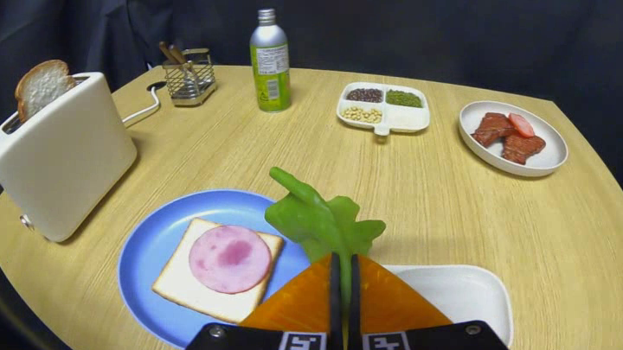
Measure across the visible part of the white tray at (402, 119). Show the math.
Real size: about 16.3 cm
Edge pixels: (337, 104), (429, 115)
Size in the image = sqrt((429 - 337)^2 + (115 - 104)^2) = 93 px
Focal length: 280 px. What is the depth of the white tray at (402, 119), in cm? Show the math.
Depth = focal length * real size / size in the image = 280 * 16.3 / 93 = 49.1 cm
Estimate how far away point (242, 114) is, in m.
0.491
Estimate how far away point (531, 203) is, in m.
0.316
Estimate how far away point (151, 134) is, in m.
0.419
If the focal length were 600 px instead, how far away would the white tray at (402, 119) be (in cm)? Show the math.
Depth = focal length * real size / size in the image = 600 * 16.3 / 93 = 105.2 cm
